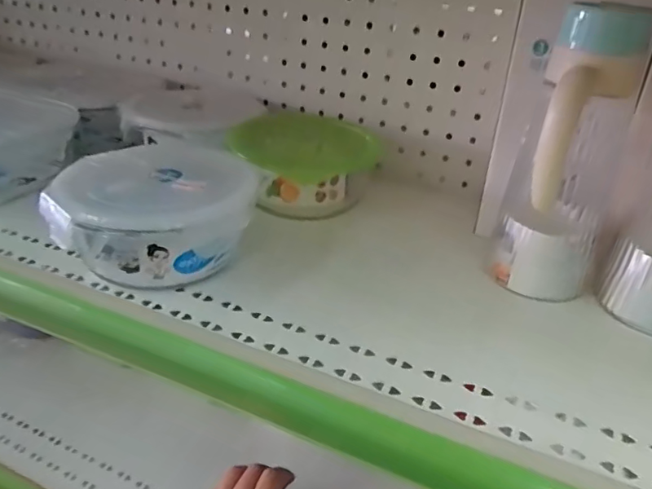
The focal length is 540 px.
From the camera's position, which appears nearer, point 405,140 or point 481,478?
point 481,478

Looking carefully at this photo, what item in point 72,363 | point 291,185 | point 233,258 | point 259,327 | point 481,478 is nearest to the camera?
point 481,478

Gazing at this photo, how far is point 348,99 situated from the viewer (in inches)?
23.71

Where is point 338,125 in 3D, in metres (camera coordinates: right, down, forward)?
(0.014, -0.135, 0.615)

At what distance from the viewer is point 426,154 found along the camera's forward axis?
586 mm

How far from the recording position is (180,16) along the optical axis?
646 millimetres

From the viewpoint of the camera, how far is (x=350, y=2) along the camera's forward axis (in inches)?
21.95

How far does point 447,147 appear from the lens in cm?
57.8

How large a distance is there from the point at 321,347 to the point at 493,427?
11.4cm

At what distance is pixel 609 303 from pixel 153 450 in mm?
469

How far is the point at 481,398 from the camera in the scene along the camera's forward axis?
1.052 feet

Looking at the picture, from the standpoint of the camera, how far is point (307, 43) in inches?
23.22

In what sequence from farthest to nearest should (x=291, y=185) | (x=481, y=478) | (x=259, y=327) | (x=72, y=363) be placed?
(x=72, y=363) > (x=291, y=185) > (x=259, y=327) > (x=481, y=478)

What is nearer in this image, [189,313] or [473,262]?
[189,313]

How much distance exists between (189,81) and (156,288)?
1.290 ft

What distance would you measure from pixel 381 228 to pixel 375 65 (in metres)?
0.192

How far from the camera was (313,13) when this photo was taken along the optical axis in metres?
0.575

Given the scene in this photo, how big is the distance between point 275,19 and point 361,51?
0.106 m

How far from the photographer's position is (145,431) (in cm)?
58.9

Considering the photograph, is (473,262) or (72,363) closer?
(473,262)

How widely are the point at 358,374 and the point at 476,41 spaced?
1.167 feet

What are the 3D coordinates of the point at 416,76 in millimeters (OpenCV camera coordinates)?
(94, -173, 559)

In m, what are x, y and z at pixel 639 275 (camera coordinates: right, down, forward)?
(0.218, 0.021, 0.378)
